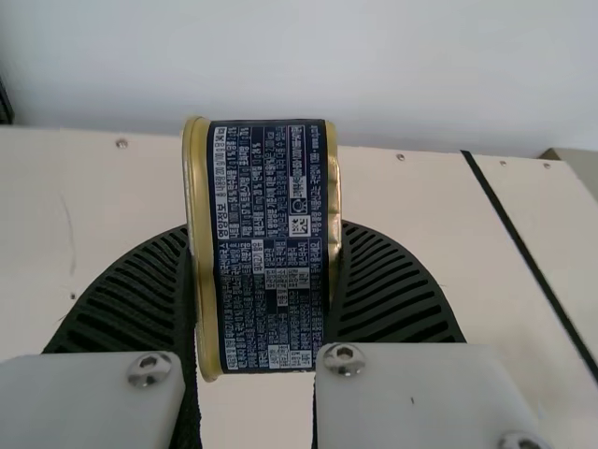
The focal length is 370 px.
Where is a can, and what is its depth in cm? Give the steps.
Pixel: (263, 178)
Edges: (257, 120), (277, 371)
Size in pixels = sqrt((277 - 257)**2 + (371 - 120)**2) = 252 px
Actual size ~ 8.0 cm
Depth = focal length * actual size / size in pixels = 370 * 8.0 / 252 = 11.7 cm
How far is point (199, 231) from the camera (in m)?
0.111
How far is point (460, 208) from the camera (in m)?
0.606
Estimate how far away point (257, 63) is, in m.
0.517
